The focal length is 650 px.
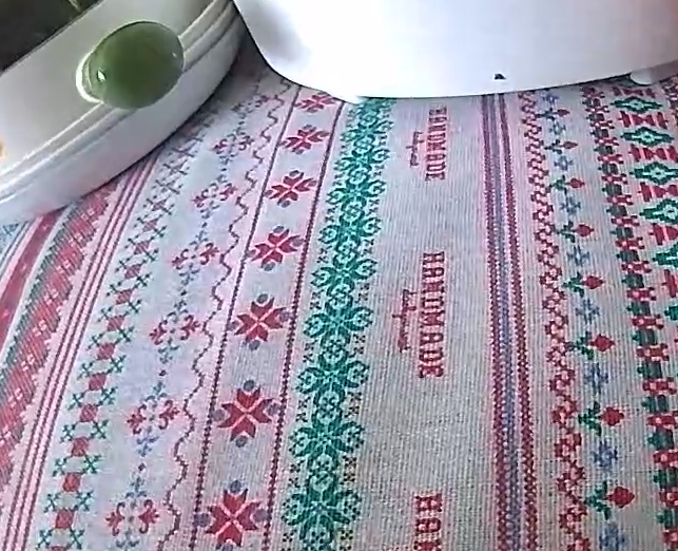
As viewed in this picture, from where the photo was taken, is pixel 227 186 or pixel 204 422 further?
pixel 227 186

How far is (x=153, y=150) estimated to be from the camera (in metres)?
0.278

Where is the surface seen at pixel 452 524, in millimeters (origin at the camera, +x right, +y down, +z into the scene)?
(23, 51, 126)

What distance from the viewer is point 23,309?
23.8 centimetres

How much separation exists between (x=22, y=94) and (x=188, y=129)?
79 mm

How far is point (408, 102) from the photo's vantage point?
233mm

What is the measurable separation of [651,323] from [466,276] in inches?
1.94

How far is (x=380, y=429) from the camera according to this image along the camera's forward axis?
5.79 inches

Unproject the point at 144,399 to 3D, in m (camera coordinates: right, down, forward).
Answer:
(-0.057, 0.033, 0.181)

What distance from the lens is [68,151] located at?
0.239m

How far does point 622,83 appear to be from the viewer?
21.1 cm

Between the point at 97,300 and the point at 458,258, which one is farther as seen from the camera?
the point at 97,300

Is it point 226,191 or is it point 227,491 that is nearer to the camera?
point 227,491

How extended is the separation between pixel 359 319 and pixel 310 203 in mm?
55

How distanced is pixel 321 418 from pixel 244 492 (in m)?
0.026

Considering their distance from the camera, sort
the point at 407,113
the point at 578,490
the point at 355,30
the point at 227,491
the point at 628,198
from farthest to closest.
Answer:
the point at 407,113, the point at 355,30, the point at 628,198, the point at 227,491, the point at 578,490

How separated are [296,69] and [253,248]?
0.261ft

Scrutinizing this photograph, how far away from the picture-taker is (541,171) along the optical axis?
18.7 cm

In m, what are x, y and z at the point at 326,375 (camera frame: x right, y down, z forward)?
(-0.003, 0.025, 0.162)

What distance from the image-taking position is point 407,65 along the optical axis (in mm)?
207

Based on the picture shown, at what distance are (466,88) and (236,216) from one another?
86 mm

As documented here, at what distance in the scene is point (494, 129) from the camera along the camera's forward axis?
0.208 meters

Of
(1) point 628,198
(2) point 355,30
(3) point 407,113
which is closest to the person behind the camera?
(1) point 628,198
